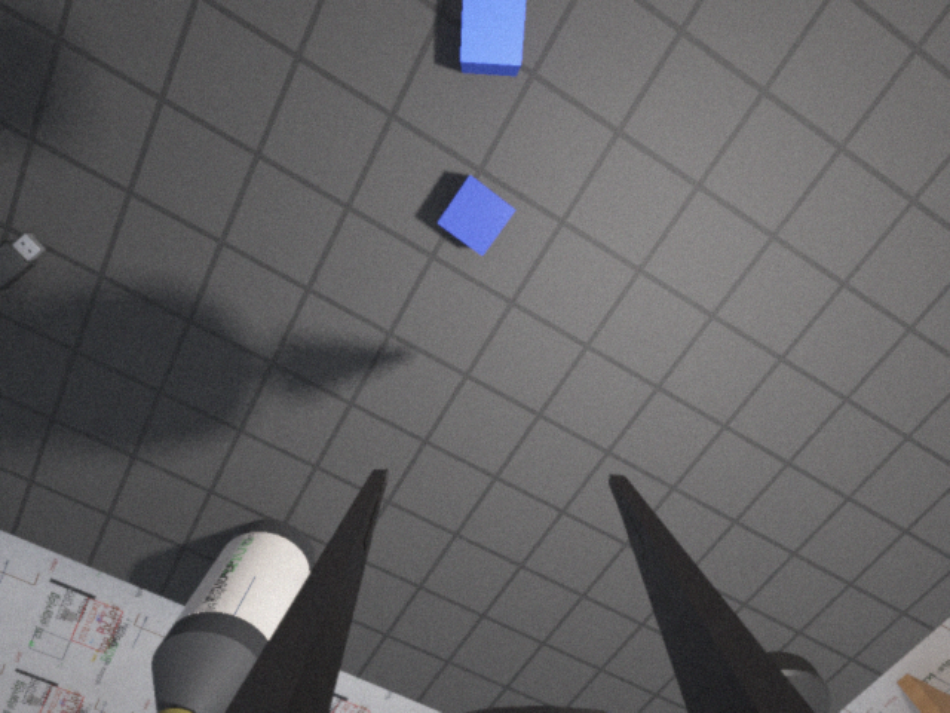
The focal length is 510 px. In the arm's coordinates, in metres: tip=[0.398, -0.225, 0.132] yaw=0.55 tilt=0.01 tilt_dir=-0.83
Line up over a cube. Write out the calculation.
Cube: pixel (477, 216)
Spot straight below the gripper: (488, 332)
Error right in the image ≈ -0.009 m
Error up in the image ≈ 0.077 m
Image right, in the arm's axes = (cos(yaw), sin(yaw)) = (cos(0.55), sin(0.55)) = (0.853, 0.523)
Image up, in the arm's axes = (-sin(yaw), cos(yaw)) = (-0.523, 0.853)
Move = error right * image right + error up * image up = -0.009 * (0.853, 0.523) + 0.077 * (-0.523, 0.853) = (-0.048, 0.061) m
New position = tip + move = (0.398, -0.225) + (-0.048, 0.061) = (0.350, -0.164) m
Distance to move = sqrt((-0.048)^2 + 0.061^2) = 0.078 m
Lined up before moving (within 0.02 m)? 0.078 >= 0.02, so no
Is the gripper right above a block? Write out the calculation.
Block: pixel (492, 36)
Spot straight below the gripper: (488, 332)
Error right in the image ≈ -0.004 m
Error up in the image ≈ 0.164 m
Image right, in the arm's axes = (cos(yaw), sin(yaw)) = (cos(0.55), sin(0.55)) = (0.853, 0.523)
Image up, in the arm's axes = (-sin(yaw), cos(yaw)) = (-0.523, 0.853)
Move = error right * image right + error up * image up = -0.004 * (0.853, 0.523) + 0.164 * (-0.523, 0.853) = (-0.089, 0.138) m
New position = tip + move = (0.398, -0.225) + (-0.089, 0.138) = (0.309, -0.087) m
Distance to move = sqrt((-0.089)^2 + 0.138^2) = 0.164 m
Lined up (within 0.02 m)? 0.164 >= 0.02, so no
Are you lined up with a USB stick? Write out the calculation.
USB stick: pixel (18, 259)
Spot straight below the gripper: (488, 332)
Error right in the image ≈ -0.291 m
Error up in the image ≈ 0.044 m
Image right, in the arm's axes = (cos(yaw), sin(yaw)) = (cos(0.55), sin(0.55)) = (0.853, 0.523)
Image up, in the arm's axes = (-sin(yaw), cos(yaw)) = (-0.523, 0.853)
Move = error right * image right + error up * image up = -0.291 * (0.853, 0.523) + 0.044 * (-0.523, 0.853) = (-0.271, -0.115) m
New position = tip + move = (0.398, -0.225) + (-0.271, -0.115) = (0.127, -0.340) m
Distance to move = sqrt((-0.271)^2 + (-0.115)^2) = 0.294 m
Lined up (within 0.02 m)? 0.294 >= 0.02, so no
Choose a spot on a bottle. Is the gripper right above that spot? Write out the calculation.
Bottle: pixel (230, 618)
Spot straight below the gripper: (488, 332)
Error right in the image ≈ -0.151 m
Error up in the image ≈ -0.155 m
Image right, in the arm's axes = (cos(yaw), sin(yaw)) = (cos(0.55), sin(0.55)) = (0.853, 0.523)
Image up, in the arm's axes = (-sin(yaw), cos(yaw)) = (-0.523, 0.853)
Move = error right * image right + error up * image up = -0.151 * (0.853, 0.523) + (-0.155) * (-0.523, 0.853) = (-0.048, -0.211) m
New position = tip + move = (0.398, -0.225) + (-0.048, -0.211) = (0.350, -0.436) m
Distance to move = sqrt((-0.048)^2 + (-0.211)^2) = 0.216 m
Lined up (within 0.02 m)? 0.216 >= 0.02, so no
